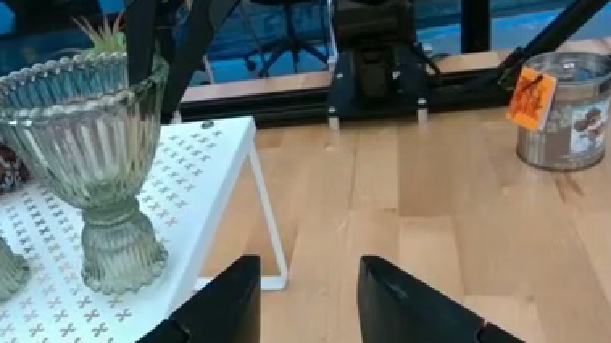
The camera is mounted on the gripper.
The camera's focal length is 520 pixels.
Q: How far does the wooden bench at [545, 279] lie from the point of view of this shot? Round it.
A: 41 cm.
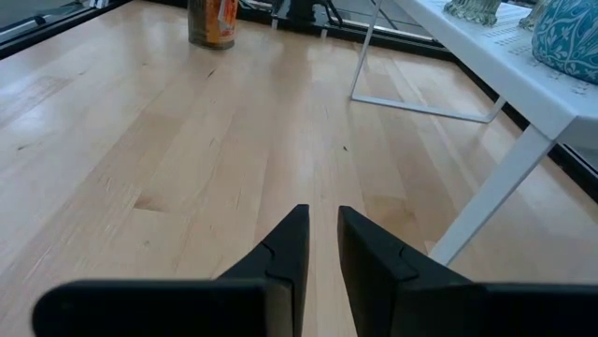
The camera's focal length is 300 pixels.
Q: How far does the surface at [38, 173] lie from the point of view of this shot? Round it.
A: 24 cm.
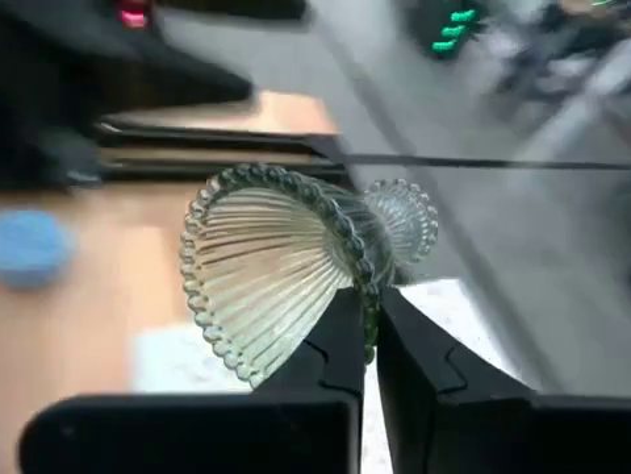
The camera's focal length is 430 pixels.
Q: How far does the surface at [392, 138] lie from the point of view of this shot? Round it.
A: 230 cm.
